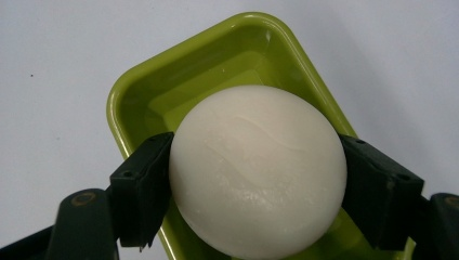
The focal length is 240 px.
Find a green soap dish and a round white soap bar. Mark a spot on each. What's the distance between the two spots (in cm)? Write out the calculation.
Green soap dish: pixel (246, 51), depth ≈ 12.1 cm
Round white soap bar: pixel (257, 163), depth ≈ 6.6 cm
Offset across the image ≈ 5.0 cm
Depth offset = 12.1 - 6.6 = 5.5 cm
Distance = √(offset across the image² + depth offset²) = √(5.0² + 5.5²) = 7.4 cm
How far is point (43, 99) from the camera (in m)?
0.15
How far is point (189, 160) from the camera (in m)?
0.07
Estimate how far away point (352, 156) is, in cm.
7.6
